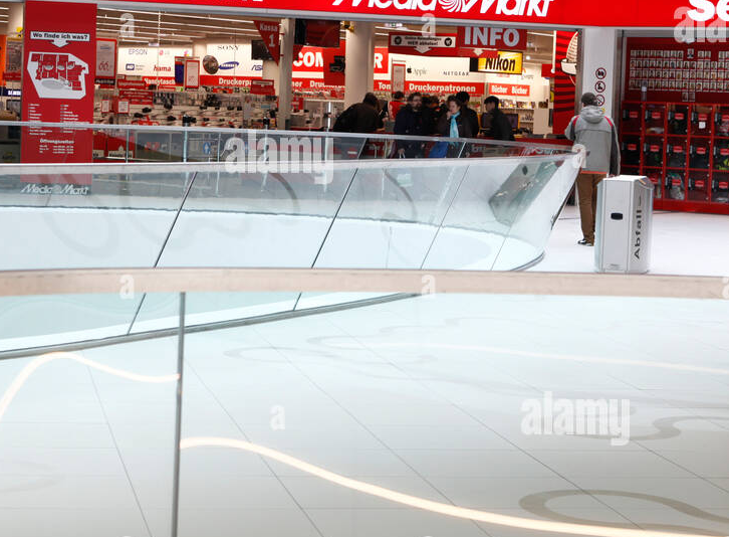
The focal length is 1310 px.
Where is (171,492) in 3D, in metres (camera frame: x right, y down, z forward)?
(-0.62, 0.72, 4.22)

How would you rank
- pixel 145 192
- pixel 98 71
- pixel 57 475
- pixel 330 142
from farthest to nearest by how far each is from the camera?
pixel 98 71 → pixel 330 142 → pixel 145 192 → pixel 57 475

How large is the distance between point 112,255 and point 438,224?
2830mm

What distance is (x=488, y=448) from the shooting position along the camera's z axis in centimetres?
446

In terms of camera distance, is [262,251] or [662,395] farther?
[262,251]

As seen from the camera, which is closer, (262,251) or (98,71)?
(262,251)

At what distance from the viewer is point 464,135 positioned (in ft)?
58.5

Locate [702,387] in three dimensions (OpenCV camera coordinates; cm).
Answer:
(119, 42, 472)

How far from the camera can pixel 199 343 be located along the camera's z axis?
14.3ft

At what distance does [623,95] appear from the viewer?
20.3 metres

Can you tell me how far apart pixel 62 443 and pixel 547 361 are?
1702mm

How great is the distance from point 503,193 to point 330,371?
7.38 meters

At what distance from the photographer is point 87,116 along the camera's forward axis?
17831mm

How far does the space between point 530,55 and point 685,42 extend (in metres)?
2.56

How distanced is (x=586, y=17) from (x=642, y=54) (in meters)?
1.30

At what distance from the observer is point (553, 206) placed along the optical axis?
42.6ft

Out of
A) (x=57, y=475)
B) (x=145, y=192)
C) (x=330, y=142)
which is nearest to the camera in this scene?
(x=57, y=475)

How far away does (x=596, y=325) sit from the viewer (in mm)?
4831

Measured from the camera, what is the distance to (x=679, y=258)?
13.1 m

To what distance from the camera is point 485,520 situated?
14.2ft

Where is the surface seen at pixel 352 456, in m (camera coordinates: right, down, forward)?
(-0.04, 0.63, 4.47)

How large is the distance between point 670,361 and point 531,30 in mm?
16489

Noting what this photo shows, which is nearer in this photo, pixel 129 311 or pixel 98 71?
pixel 129 311
